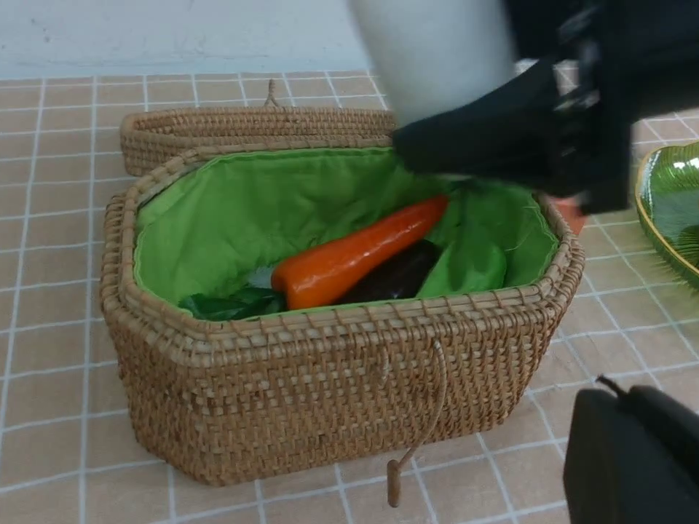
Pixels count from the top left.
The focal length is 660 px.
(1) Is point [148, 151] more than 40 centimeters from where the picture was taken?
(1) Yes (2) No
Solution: (1) Yes
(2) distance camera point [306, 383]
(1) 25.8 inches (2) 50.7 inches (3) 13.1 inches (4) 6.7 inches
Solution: (3) 13.1 inches
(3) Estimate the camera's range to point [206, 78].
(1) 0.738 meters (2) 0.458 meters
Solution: (1) 0.738 meters
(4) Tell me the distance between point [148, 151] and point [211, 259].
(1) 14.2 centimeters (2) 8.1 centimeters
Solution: (1) 14.2 centimeters
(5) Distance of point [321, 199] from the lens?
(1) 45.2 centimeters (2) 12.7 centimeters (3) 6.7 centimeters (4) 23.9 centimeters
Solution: (1) 45.2 centimeters
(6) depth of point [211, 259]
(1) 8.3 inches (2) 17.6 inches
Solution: (2) 17.6 inches
